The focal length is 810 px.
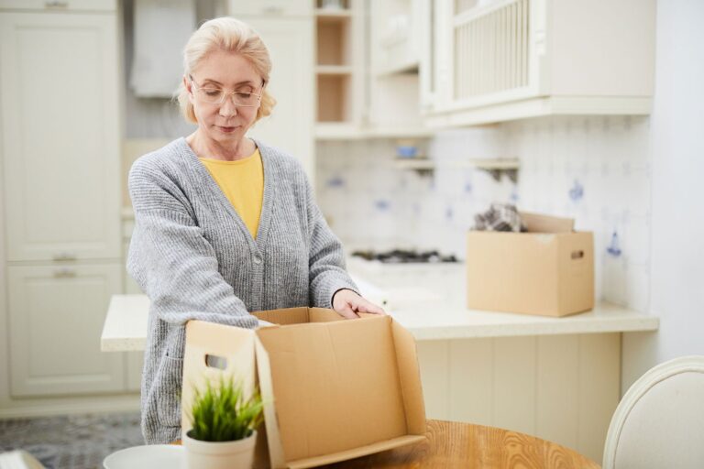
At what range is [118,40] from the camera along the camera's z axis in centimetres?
397

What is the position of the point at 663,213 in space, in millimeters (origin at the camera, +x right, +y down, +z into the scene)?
(852, -56, 2207)

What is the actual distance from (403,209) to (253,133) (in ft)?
3.33

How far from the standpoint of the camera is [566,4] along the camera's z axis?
2.16m

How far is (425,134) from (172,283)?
9.29 feet

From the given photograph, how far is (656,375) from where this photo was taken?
1529 millimetres

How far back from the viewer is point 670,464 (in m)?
1.48

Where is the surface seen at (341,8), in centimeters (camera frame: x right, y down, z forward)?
(-5, -117, 418)

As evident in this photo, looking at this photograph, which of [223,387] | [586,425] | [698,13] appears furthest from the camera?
[586,425]

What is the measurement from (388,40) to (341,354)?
2.75m

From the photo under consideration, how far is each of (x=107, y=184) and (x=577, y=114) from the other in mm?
2395

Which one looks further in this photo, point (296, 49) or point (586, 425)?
point (296, 49)

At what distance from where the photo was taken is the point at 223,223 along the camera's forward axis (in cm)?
155

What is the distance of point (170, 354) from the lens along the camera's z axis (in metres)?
1.55

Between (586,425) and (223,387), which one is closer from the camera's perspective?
(223,387)

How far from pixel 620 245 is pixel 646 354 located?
0.34 metres

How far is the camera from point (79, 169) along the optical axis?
12.6 feet

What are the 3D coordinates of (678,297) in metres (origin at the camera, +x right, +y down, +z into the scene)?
(0.87, 0.17, 2.15)

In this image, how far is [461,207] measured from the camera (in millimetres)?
3760

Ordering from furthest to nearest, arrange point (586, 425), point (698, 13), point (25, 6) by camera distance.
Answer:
point (25, 6), point (586, 425), point (698, 13)

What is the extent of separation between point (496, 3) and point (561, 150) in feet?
1.94

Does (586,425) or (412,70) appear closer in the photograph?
(586,425)

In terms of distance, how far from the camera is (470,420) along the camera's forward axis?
237 centimetres
